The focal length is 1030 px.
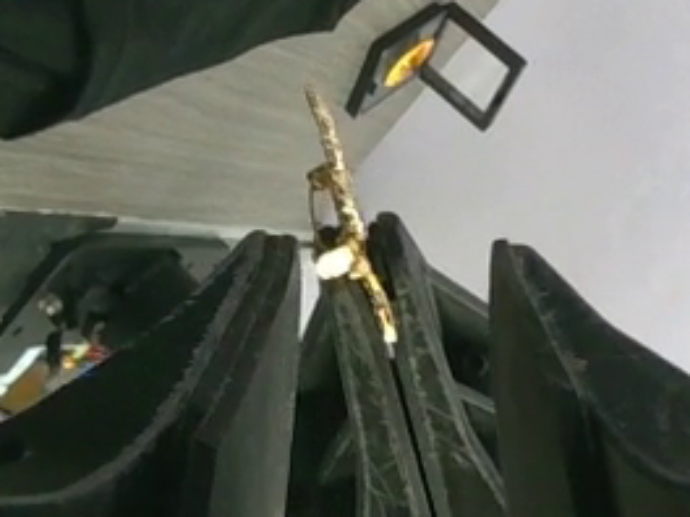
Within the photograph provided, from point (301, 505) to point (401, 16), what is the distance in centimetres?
45.8

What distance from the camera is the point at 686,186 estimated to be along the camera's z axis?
77.8cm

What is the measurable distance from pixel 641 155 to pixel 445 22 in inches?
8.27

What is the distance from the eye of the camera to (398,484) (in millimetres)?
191

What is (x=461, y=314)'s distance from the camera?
0.224 metres

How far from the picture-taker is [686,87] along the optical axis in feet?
2.542

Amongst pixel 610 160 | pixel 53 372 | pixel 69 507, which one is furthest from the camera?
pixel 610 160

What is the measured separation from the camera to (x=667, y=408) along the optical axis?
0.278 ft

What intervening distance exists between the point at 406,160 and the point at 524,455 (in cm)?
74.0

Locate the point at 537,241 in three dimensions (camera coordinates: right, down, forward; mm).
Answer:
(153, -14, 811)

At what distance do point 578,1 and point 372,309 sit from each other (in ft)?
2.218

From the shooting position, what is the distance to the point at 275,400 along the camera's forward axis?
0.377ft

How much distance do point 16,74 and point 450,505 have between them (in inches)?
9.45

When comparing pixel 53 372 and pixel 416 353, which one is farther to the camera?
pixel 53 372

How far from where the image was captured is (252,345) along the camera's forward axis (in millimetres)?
103

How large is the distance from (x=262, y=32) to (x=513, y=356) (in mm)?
391

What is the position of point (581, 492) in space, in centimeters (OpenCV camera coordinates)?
(1.6, 1.6, 7.2)

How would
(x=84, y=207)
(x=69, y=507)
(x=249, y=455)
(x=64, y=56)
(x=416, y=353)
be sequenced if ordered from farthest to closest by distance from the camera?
(x=84, y=207) → (x=64, y=56) → (x=416, y=353) → (x=249, y=455) → (x=69, y=507)

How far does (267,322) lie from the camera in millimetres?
111

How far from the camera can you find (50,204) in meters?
0.468

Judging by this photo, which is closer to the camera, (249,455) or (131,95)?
(249,455)

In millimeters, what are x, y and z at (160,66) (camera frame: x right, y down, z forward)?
(-77, -81, 429)

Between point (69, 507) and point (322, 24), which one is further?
point (322, 24)
